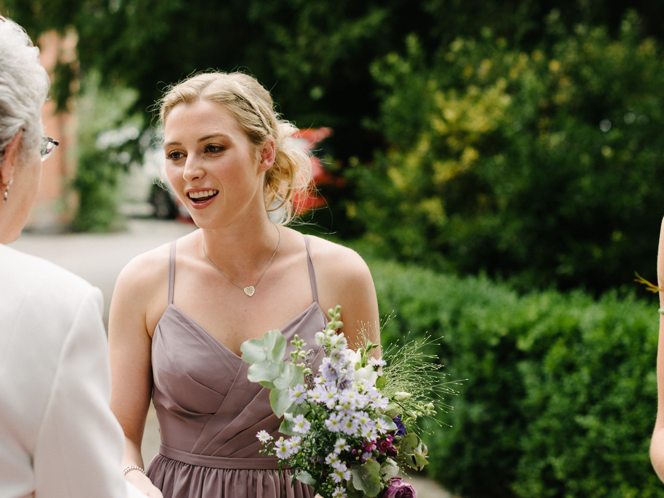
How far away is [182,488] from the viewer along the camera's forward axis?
247 centimetres

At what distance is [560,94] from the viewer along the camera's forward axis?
23.1 feet

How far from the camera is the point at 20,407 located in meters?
1.53

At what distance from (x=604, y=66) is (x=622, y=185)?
1.05m

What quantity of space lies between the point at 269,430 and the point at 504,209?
4632 millimetres

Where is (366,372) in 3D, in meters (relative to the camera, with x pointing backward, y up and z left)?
(-2.03, -0.28, -0.08)

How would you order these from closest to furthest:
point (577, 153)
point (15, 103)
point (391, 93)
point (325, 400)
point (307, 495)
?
1. point (15, 103)
2. point (325, 400)
3. point (307, 495)
4. point (577, 153)
5. point (391, 93)

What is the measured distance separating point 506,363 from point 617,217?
2.01 metres

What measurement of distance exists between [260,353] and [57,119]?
55.6 feet

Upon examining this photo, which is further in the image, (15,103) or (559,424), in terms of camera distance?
(559,424)

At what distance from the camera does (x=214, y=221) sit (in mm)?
2502

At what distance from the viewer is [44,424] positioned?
1547 mm

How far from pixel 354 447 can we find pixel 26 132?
98 cm

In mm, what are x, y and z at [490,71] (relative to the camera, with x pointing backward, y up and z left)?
(-7353, 1470, -1309)

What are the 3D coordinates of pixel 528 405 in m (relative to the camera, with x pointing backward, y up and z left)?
(-5.18, -0.89, -1.12)

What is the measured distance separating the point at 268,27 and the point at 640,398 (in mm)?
5455

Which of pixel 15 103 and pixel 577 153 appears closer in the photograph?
pixel 15 103

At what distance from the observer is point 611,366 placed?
4.94 metres

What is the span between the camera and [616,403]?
4870 millimetres

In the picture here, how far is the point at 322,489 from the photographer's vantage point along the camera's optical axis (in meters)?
2.01

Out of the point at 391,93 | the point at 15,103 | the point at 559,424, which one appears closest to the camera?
the point at 15,103

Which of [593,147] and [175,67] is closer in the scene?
[593,147]

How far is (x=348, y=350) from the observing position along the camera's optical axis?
6.79ft
